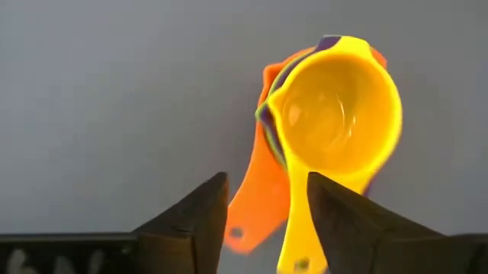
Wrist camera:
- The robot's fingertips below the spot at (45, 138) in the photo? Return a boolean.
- true
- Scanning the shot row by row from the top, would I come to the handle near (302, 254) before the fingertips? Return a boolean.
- false
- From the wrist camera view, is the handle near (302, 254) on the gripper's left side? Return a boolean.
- false
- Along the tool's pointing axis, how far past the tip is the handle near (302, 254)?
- 21 mm
